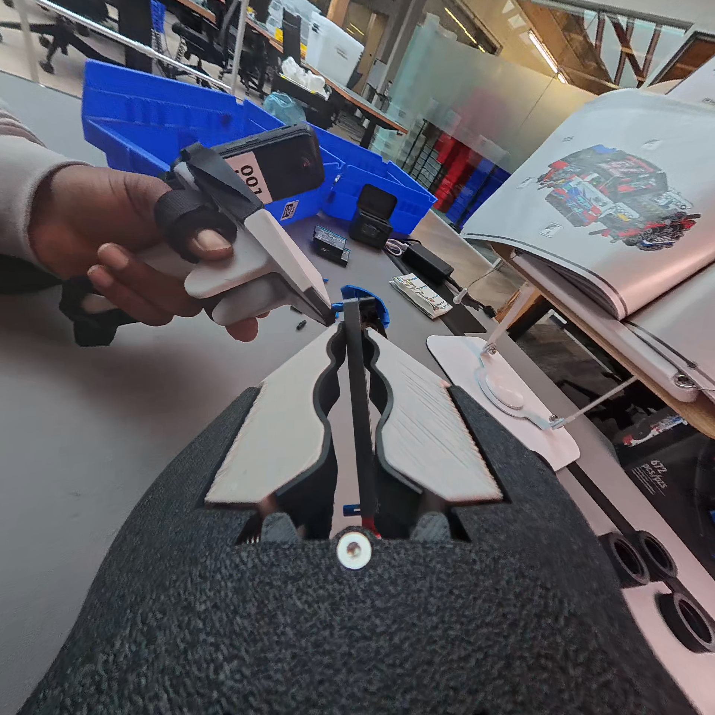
distance camera the stand near (514,399)
Options: 74.6 centimeters | 41.4 centimeters | 22.9 centimeters | 134.6 centimeters
41.4 centimeters
Which lies at a shorter distance from the camera: the spot at pixel (413,248) or the spot at pixel (710,115)?
Options: the spot at pixel (710,115) | the spot at pixel (413,248)
the spot at pixel (710,115)
Which of these is closer to the viewer: the blue panel near (381,305) or the black case near (373,216)?
Options: the black case | the blue panel
the blue panel
